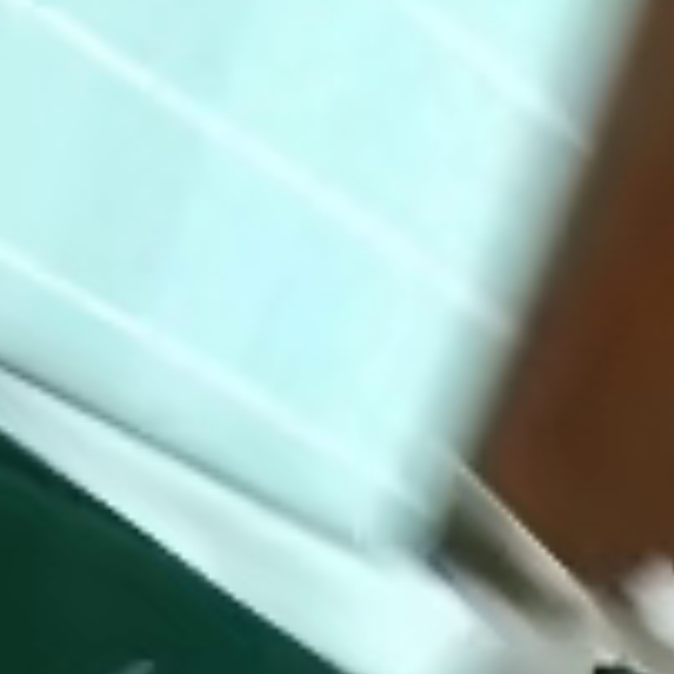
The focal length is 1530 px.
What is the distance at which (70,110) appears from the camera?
1.154 ft

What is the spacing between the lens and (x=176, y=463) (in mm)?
378

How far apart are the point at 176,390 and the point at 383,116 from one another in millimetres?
85

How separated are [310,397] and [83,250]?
7.1 centimetres

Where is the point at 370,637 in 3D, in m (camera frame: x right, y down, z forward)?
(0.009, 0.082, 0.414)

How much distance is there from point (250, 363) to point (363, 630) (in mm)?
84

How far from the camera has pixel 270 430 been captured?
390mm

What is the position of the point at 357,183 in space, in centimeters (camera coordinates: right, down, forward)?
(0.5, -3.8, 38.4)

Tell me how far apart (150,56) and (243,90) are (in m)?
0.02

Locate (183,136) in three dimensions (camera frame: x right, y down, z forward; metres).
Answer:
(-0.036, -0.047, 0.363)

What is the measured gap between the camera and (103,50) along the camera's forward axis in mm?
351

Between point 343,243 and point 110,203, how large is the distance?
61 millimetres

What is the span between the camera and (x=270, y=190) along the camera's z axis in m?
0.38

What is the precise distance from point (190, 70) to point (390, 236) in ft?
0.23

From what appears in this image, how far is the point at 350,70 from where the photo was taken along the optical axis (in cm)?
37.5

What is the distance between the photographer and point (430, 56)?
0.38 meters

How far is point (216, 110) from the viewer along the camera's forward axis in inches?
14.34

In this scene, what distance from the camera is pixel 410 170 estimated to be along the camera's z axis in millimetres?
390
